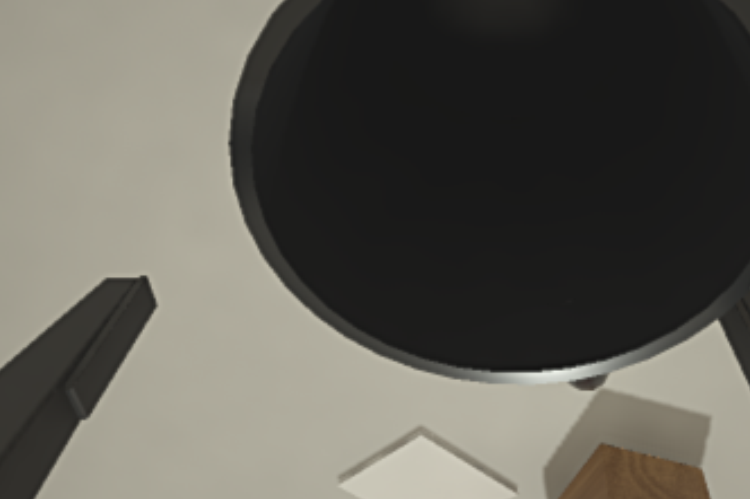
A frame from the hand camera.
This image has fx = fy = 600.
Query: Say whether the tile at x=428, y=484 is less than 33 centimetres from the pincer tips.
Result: yes
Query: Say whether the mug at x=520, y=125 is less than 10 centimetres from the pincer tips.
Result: yes
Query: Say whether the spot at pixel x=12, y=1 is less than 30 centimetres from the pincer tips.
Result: yes
